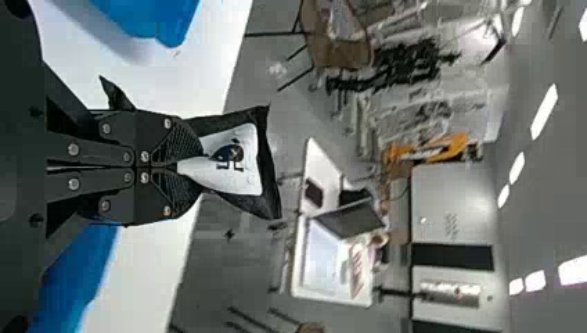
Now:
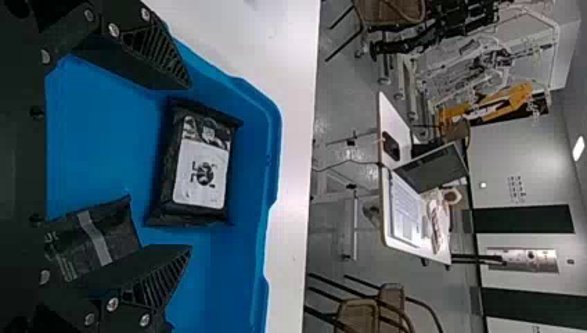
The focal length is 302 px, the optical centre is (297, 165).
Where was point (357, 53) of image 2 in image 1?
[311, 87]
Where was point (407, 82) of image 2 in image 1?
[359, 118]
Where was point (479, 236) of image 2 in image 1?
[415, 269]
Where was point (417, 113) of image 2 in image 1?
[367, 148]
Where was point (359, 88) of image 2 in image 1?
[309, 120]
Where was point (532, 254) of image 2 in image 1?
[458, 290]
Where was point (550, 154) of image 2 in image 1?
[480, 199]
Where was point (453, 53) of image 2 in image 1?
[404, 97]
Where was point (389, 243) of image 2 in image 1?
[297, 293]
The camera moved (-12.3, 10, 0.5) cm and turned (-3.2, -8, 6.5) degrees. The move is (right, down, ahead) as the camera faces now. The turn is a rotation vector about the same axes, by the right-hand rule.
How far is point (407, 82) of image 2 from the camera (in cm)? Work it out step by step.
Match in image 1: (359, 118)
Lens distortion: small
Without the rotation = (359, 118) rotated by (3.2, 8, -6.5) degrees = (398, 89)
Shift in x = 398 - 407 = -9 px, too small to triangulate
Estimated depth ≈ 435.3 cm
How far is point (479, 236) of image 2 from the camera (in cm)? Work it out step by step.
Match in image 1: (415, 269)
Lens distortion: small
Without the rotation = (415, 269) rotated by (3.2, 8, -6.5) degrees = (475, 240)
Shift in x = 475 - 479 = -4 px, too small to triangulate
Estimated depth ≈ 677.2 cm
